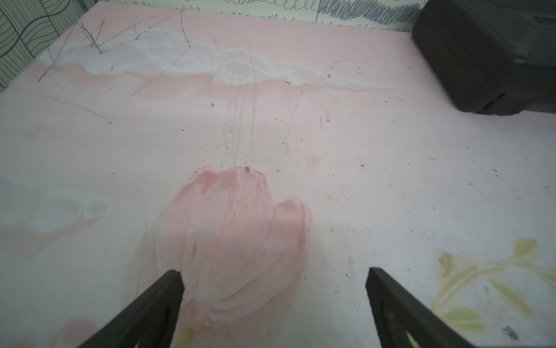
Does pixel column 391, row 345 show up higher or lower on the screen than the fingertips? lower
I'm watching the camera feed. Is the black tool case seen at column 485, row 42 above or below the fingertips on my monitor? above
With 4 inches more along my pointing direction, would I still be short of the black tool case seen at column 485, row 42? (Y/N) Y
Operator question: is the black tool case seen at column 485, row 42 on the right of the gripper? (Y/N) Y
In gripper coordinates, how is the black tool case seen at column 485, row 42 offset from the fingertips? right 9.0 inches, then up 4.3 inches, then forward 7.3 inches
